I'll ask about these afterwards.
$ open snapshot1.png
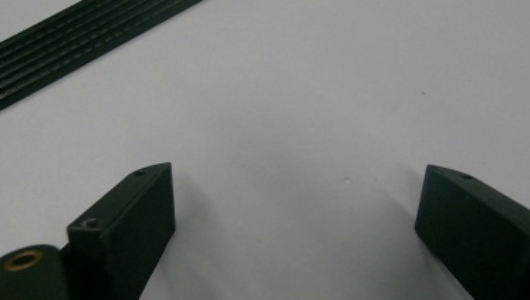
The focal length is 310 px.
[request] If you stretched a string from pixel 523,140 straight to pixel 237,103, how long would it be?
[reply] around 0.113 meters
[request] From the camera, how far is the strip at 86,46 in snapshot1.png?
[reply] around 0.138 meters
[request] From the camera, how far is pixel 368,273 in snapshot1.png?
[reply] around 0.095 meters
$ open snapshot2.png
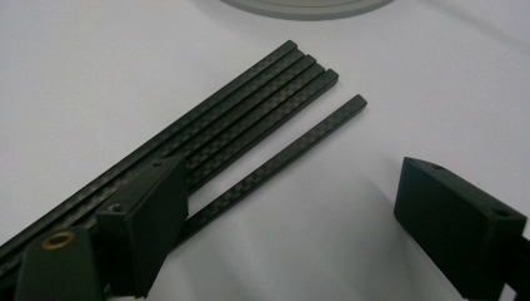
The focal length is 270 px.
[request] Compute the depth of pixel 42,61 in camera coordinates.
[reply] around 0.136 meters
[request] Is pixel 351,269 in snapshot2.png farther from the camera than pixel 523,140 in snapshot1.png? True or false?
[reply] false
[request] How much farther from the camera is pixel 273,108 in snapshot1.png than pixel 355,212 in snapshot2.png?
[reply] 0.022 meters
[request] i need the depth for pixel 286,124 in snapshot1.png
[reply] around 0.122 meters
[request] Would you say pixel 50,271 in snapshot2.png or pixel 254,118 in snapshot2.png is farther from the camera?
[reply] pixel 254,118 in snapshot2.png
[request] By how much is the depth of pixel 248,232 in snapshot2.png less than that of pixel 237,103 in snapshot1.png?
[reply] 0.027 meters
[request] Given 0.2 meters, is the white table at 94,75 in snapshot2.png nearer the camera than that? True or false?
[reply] true
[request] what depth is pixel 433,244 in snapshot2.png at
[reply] around 0.073 meters
